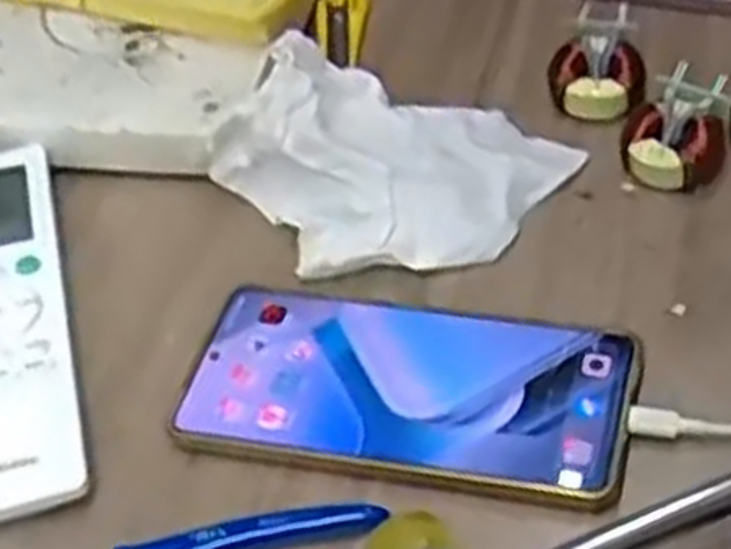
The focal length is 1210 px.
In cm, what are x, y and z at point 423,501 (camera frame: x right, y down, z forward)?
(2.0, 8.0, 42.2)

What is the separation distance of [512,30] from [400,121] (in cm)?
8.1

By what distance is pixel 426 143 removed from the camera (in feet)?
1.729

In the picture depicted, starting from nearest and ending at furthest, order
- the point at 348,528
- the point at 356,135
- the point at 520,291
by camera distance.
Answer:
the point at 348,528 < the point at 520,291 < the point at 356,135

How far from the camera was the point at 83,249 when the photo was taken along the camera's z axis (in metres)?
0.519

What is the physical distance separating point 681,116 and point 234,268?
20.0 cm

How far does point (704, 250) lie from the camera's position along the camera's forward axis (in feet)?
1.601

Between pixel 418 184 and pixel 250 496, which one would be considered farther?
pixel 418 184

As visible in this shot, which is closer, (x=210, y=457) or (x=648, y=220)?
(x=210, y=457)

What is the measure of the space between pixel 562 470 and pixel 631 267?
0.108m

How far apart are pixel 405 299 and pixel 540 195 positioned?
80 mm

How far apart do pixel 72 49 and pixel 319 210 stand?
0.156 metres

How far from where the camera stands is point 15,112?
1.825ft

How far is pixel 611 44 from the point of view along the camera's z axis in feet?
1.797

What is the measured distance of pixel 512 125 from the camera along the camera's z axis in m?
0.536

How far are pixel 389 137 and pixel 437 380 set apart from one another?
0.132 meters

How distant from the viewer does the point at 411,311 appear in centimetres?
47.0

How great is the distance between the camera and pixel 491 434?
16.68 inches

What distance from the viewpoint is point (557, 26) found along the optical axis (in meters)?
0.562

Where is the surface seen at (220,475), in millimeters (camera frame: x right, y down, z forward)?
(-52, 72, 438)

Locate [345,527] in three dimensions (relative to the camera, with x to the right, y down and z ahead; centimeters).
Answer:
(-0.7, 8.5, 40.5)

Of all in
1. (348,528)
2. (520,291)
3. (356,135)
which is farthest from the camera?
(356,135)

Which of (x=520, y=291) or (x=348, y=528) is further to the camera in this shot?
(x=520, y=291)
